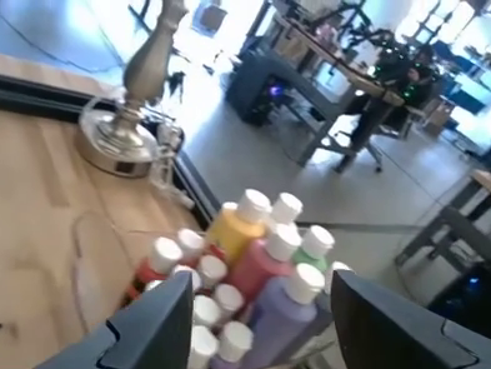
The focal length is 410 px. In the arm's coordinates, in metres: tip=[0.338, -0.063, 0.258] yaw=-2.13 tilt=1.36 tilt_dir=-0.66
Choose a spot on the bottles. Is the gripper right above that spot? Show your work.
Bottles: pixel (254, 268)
Going straight down, the gripper lands: below the picture
Gap right in the picture ≈ 0.080 m
Gap up in the picture ≈ 0.207 m
Picture right, in the arm's axes = (cos(yaw), sin(yaw)) = (cos(-2.13), sin(-2.13)) = (-0.531, -0.848)
Picture up, in the arm's axes = (-sin(yaw), cos(yaw)) = (0.848, -0.531)
Move = gap right × picture right + gap up × picture up = 0.080 × (-0.531, -0.848) + 0.207 × (0.848, -0.531) = (0.133, -0.178) m
New position = tip + move = (0.338, -0.063) + (0.133, -0.178) = (0.471, -0.241) m
Length of the move = √(0.133² + (-0.178)²) = 0.222 m
Lined up (within 0.02 m)? 0.222 ≥ 0.02, so no
